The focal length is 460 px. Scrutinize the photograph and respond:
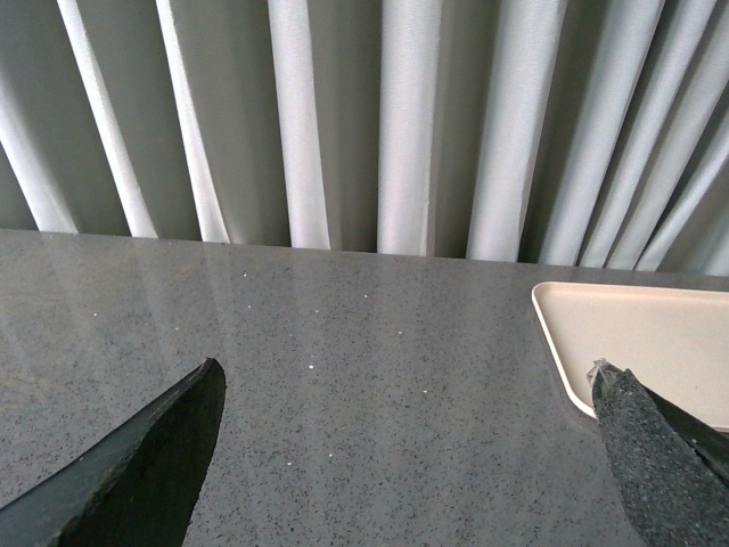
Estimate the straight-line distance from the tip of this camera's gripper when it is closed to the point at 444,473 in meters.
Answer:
0.293

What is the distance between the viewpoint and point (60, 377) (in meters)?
0.446

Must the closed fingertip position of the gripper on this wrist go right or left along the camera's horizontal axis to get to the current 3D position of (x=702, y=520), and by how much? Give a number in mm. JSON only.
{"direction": "right", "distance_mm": 44}

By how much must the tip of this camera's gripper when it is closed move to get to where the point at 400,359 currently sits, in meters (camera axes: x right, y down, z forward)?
(0.029, 0.060, 0.369)

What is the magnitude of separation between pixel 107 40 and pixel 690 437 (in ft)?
2.190

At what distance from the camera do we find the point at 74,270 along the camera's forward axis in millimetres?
624

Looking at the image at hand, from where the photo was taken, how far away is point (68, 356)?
472mm

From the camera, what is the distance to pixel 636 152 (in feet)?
1.752

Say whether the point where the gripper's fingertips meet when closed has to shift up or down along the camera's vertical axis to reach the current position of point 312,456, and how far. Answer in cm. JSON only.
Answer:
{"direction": "down", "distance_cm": 12.2}

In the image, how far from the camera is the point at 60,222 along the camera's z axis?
71.3 centimetres

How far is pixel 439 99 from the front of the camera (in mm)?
538

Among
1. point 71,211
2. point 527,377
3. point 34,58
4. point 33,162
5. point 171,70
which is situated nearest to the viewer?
point 527,377

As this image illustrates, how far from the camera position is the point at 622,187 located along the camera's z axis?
56.4 centimetres

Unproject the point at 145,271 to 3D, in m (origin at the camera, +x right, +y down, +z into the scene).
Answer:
(-0.300, -0.012, 0.621)

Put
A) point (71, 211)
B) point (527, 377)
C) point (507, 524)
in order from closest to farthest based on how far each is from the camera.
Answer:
1. point (507, 524)
2. point (527, 377)
3. point (71, 211)

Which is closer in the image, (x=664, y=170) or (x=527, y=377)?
(x=527, y=377)

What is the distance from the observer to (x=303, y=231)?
0.674m

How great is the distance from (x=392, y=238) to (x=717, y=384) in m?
0.410

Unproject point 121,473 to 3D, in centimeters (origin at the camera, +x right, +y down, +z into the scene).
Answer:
(-3.5, 2.8, 6.5)

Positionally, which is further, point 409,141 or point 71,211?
point 71,211

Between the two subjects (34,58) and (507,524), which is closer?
(507,524)

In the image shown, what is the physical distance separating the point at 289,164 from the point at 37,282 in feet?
1.215

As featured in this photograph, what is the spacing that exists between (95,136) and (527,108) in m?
0.597

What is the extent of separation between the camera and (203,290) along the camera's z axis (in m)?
0.582

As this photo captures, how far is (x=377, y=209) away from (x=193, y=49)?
0.311 meters

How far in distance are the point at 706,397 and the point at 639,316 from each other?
133 millimetres

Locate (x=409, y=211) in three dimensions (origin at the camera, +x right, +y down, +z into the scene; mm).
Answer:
(63, -95, 630)
